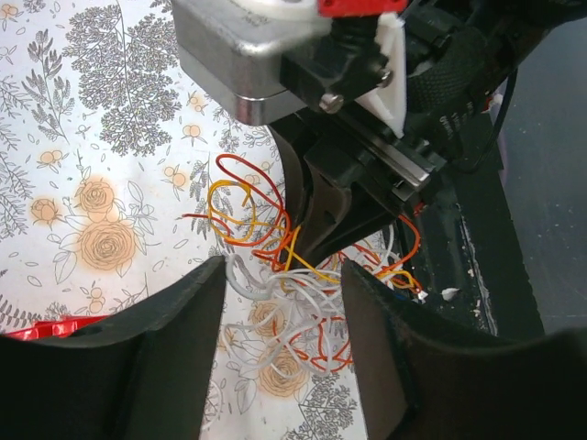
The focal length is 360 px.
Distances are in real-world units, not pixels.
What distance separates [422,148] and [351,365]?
8.66 inches

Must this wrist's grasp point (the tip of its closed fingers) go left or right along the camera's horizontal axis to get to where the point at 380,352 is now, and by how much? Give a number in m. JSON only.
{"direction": "right", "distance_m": 0.025}

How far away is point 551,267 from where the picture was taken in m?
0.352

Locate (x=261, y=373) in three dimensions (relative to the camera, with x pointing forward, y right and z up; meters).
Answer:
(0.283, -0.019, -0.119)

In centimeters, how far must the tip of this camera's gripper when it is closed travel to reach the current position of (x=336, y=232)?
6.7

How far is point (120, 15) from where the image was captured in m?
0.332

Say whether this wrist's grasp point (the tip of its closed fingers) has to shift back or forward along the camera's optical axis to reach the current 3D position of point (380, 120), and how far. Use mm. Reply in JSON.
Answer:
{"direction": "back", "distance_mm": 21}

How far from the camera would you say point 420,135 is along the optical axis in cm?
15.2

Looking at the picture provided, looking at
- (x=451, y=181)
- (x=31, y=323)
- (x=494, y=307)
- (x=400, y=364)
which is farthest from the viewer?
(x=451, y=181)

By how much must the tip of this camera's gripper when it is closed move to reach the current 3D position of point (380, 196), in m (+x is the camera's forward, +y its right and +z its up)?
(0.017, 0.045, 0.030)

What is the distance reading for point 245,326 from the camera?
288mm

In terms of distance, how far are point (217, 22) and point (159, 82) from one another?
0.268 meters

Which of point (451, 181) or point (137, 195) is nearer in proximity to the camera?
point (137, 195)

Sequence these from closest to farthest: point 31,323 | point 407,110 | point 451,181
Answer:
point 407,110 < point 31,323 < point 451,181

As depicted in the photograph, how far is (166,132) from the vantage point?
1.030 ft

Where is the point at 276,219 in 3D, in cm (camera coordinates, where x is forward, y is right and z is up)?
(31.3, -0.8, 0.3)

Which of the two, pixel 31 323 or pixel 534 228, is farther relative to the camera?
pixel 534 228

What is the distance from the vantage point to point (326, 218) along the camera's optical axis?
17.4 cm

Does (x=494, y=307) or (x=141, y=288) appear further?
(x=494, y=307)

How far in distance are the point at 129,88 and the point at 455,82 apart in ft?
0.909

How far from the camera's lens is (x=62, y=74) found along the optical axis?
30.9cm

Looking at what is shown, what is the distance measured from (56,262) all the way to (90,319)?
9.6cm

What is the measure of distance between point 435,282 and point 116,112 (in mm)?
323

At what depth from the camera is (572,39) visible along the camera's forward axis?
1.404 feet

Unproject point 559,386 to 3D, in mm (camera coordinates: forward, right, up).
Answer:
(37, 28, -17)

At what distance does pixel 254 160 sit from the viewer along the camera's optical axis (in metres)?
0.322

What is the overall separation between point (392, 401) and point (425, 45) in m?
0.135
